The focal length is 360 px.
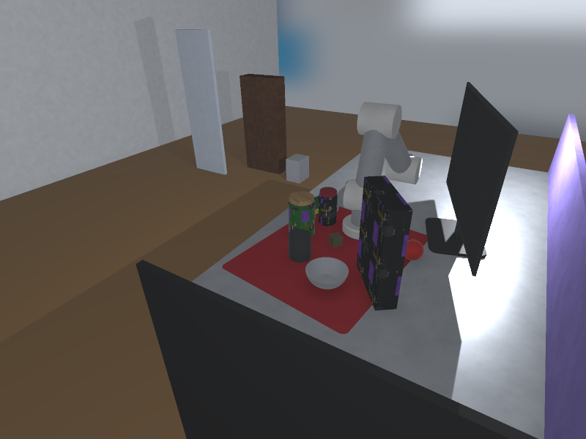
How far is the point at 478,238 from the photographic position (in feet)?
2.948

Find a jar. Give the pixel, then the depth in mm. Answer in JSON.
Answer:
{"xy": [327, 206], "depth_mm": 1240}

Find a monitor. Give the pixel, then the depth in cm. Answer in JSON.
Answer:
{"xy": [474, 179], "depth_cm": 100.2}

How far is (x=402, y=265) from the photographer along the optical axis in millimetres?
852

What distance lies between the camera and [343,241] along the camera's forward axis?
3.937 feet

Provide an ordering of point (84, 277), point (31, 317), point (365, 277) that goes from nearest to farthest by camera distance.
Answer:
point (365, 277) < point (31, 317) < point (84, 277)

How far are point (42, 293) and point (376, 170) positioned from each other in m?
2.075

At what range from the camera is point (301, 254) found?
1085mm

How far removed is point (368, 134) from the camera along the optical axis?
3.693 ft

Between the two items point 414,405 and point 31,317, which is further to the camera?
point 31,317

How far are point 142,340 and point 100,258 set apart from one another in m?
0.886

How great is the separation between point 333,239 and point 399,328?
1.209 feet

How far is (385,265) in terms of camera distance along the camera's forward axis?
84.8 cm

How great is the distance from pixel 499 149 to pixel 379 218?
307mm

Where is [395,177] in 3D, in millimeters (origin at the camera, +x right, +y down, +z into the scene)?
(385, -158, 1350)

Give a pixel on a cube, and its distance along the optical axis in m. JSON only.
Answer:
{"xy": [335, 239], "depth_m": 1.154}

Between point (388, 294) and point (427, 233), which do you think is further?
point (427, 233)

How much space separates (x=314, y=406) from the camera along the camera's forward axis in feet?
2.360

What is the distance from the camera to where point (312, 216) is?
3.866 feet

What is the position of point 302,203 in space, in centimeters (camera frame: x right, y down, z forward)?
(2.9, -5.0, 114.0)

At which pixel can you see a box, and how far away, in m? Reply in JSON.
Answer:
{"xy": [382, 241], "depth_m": 0.820}
